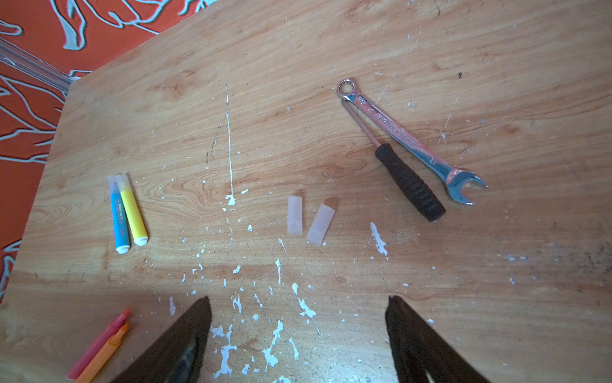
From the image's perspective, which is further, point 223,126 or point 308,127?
point 223,126

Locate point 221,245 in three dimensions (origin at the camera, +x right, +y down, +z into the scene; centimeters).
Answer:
(-9.2, 6.8, 25.6)

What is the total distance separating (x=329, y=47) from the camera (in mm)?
268

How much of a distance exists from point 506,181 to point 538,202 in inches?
0.89

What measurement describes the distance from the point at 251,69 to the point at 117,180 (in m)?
0.281

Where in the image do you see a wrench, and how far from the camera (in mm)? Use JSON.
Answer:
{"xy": [410, 142], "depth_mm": 198}

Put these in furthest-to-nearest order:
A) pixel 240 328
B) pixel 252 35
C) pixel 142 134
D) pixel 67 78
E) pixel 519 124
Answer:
pixel 67 78 → pixel 142 134 → pixel 252 35 → pixel 240 328 → pixel 519 124

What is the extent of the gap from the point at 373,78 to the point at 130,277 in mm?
401

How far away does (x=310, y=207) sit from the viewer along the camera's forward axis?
0.737 feet

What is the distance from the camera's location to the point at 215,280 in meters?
0.248

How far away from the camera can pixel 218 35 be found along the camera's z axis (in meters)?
0.368

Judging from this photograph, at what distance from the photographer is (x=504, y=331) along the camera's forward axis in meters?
0.147

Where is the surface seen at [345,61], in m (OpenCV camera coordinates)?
(0.055, -0.137, 0.253)

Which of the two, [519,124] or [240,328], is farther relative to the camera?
[240,328]

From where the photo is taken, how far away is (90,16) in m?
0.449

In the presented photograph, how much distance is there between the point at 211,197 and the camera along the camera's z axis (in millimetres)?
282

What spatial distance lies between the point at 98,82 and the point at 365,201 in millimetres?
679

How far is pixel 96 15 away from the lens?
17.68 inches
